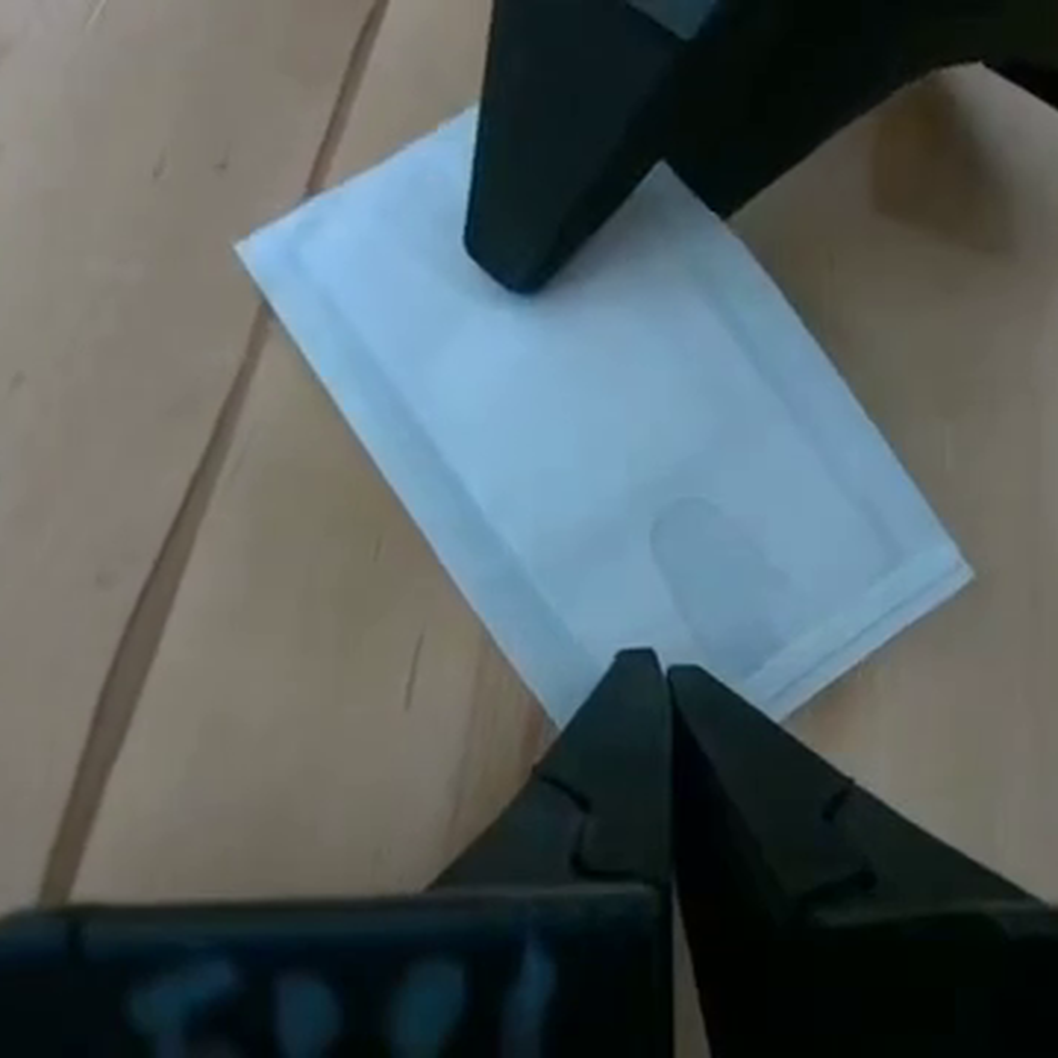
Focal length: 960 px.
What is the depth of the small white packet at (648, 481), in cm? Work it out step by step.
Real span ≈ 8.8 cm
Edges: (415, 144), (802, 702)
Apparent span = √((802 - 415)² + (702 - 144)²) = 679 px
Distance = focal length × real span / apparent span = 960 × 8.8 / 679 = 12.4 cm
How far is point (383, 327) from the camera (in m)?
0.117
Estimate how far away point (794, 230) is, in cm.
14.8
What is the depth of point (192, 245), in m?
0.115
